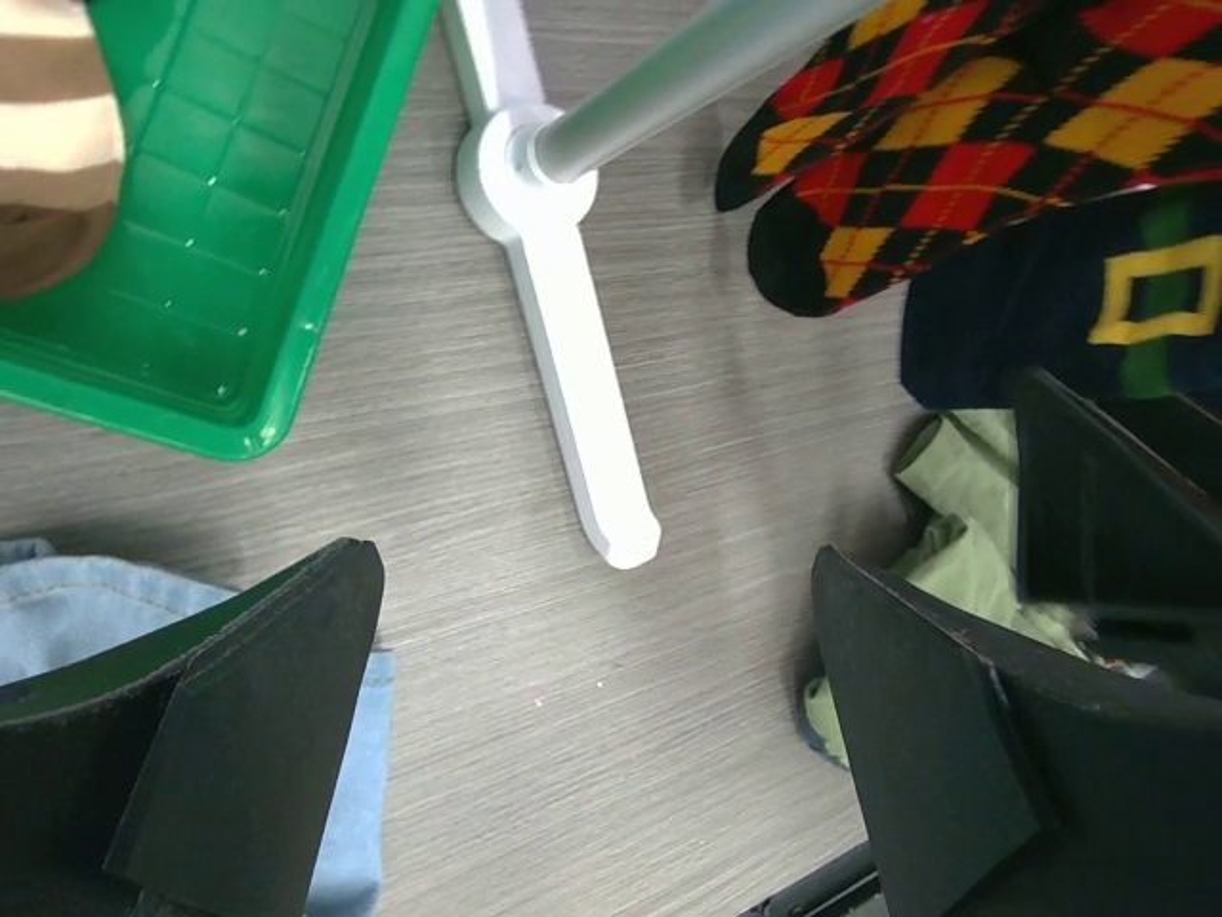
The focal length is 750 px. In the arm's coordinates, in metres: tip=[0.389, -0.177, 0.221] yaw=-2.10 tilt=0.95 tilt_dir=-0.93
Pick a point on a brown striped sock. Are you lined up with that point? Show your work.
Brown striped sock: at (62, 128)
Spot straight below the gripper: (379, 492)
Error right in the picture ≈ -0.109 m
Error up in the picture ≈ 0.130 m
Picture right, in the arm's axes = (cos(yaw), sin(yaw)) = (cos(-2.10), sin(-2.10)) = (-0.505, -0.863)
Picture up, in the arm's axes = (-sin(yaw), cos(yaw)) = (0.863, -0.505)
Move = error right · picture right + error up · picture up = -0.109 · (-0.505, -0.863) + 0.130 · (0.863, -0.505) = (0.167, 0.028) m
Goal = tip + move = (0.389, -0.177) + (0.167, 0.028) = (0.556, -0.149) m
Distance to move = √(0.167² + 0.028²) = 0.169 m
Lined up (within 0.02 m)? 0.169 ≥ 0.02, so no
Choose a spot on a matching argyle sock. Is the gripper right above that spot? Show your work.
Matching argyle sock: at (944, 119)
Spot straight below the gripper: (379, 492)
Error right in the picture ≈ 0.178 m
Error up in the picture ≈ 0.143 m
Picture right, in the arm's axes = (cos(yaw), sin(yaw)) = (cos(-2.10), sin(-2.10)) = (-0.505, -0.863)
Picture up, in the arm's axes = (-sin(yaw), cos(yaw)) = (0.863, -0.505)
Move = error right · picture right + error up · picture up = 0.178 · (-0.505, -0.863) + 0.143 · (0.863, -0.505) = (0.034, -0.226) m
Goal = tip + move = (0.389, -0.177) + (0.034, -0.226) = (0.423, -0.403) m
Distance to move = √(0.034² + (-0.226)²) = 0.229 m
Lined up (within 0.02 m)? 0.229 ≥ 0.02, so no
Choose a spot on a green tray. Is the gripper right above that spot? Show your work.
Green tray: at (260, 104)
Spot straight below the gripper: (379, 492)
Error right in the picture ≈ -0.046 m
Error up in the picture ≈ 0.156 m
Picture right, in the arm's axes = (cos(yaw), sin(yaw)) = (cos(-2.10), sin(-2.10)) = (-0.505, -0.863)
Picture up, in the arm's axes = (-sin(yaw), cos(yaw)) = (0.863, -0.505)
Move = error right · picture right + error up · picture up = -0.046 · (-0.505, -0.863) + 0.156 · (0.863, -0.505) = (0.158, -0.039) m
Goal = tip + move = (0.389, -0.177) + (0.158, -0.039) = (0.547, -0.216) m
Distance to move = √(0.158² + (-0.039)²) = 0.163 m
Lined up (within 0.02 m)? 0.163 ≥ 0.02, so no
